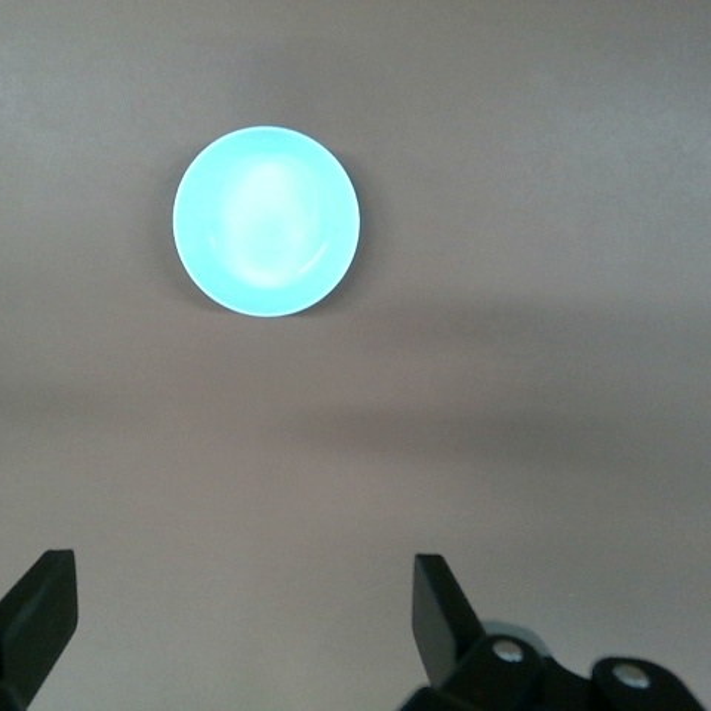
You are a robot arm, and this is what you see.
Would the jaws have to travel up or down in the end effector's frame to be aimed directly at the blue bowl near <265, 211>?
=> up
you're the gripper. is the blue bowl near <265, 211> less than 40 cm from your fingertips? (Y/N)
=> Y
